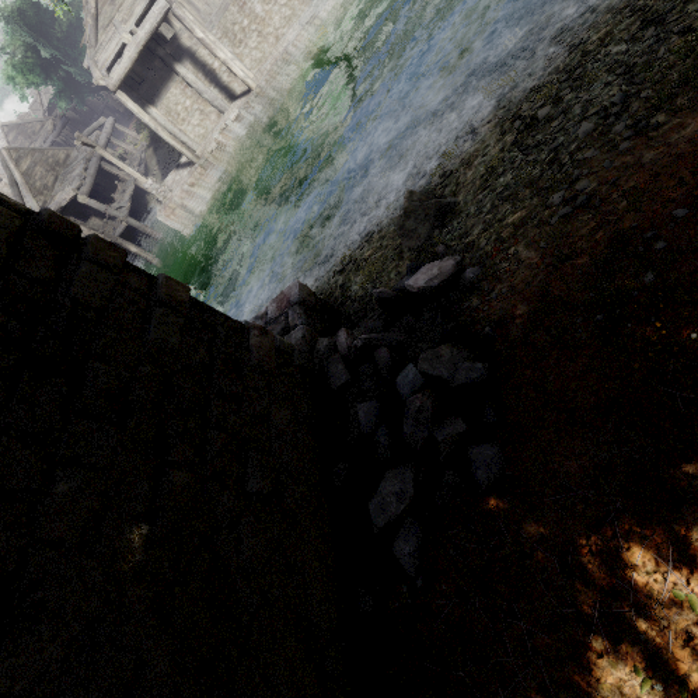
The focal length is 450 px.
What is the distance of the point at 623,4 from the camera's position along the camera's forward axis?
7119mm

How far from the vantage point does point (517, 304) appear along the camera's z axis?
17.2 ft

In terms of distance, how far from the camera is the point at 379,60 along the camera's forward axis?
16.0 m

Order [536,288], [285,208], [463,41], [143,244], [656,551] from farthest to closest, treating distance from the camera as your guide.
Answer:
1. [143,244]
2. [285,208]
3. [463,41]
4. [536,288]
5. [656,551]

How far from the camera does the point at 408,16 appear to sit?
51.3 ft

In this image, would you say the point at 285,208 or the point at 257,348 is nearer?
the point at 257,348

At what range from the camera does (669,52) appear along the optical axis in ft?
18.1

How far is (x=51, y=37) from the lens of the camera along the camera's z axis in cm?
3646

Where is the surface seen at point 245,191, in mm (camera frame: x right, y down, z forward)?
(-4754, -7367, 20723)

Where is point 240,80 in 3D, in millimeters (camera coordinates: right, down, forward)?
(-5718, -14245, 23430)

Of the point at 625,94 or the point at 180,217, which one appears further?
the point at 180,217

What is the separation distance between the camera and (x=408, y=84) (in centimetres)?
1341

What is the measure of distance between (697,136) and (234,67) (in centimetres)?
2203

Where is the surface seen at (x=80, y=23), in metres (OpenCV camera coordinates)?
(-21.90, -26.73, 36.50)

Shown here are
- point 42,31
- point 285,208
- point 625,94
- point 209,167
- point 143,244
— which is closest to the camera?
point 625,94

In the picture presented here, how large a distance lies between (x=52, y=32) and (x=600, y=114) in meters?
46.8

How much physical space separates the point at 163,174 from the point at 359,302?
27.9m

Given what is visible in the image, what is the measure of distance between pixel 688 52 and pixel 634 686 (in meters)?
6.73

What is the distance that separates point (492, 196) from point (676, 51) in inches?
108

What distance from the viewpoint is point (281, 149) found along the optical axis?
19614 mm

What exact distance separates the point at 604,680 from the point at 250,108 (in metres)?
24.4

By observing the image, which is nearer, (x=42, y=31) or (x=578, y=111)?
(x=578, y=111)

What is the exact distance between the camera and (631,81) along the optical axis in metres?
5.84
